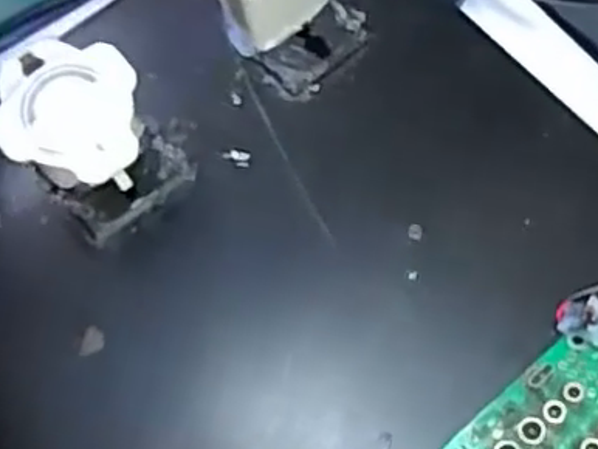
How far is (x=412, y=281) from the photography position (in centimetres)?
31.9

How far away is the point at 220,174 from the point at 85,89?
0.055 meters

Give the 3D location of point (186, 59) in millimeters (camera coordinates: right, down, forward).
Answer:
(-42, -62, 365)

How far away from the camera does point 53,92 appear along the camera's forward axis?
0.313m

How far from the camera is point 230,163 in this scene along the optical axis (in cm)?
34.3

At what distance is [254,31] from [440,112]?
0.243 ft

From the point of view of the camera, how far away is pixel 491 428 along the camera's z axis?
29.1 centimetres

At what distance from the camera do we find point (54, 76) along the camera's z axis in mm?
317

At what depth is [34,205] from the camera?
0.344m

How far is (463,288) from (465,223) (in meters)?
0.025

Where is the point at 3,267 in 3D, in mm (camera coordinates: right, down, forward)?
(-103, 15, 342)

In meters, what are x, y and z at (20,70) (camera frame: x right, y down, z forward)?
(-0.092, -0.051, 0.327)

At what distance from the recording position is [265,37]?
0.353 metres

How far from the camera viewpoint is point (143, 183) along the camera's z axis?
1.114 feet

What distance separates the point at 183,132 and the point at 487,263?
12.0 centimetres

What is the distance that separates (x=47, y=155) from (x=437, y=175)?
0.439 ft

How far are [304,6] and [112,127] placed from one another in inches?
3.43

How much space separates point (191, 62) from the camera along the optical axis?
36.5cm
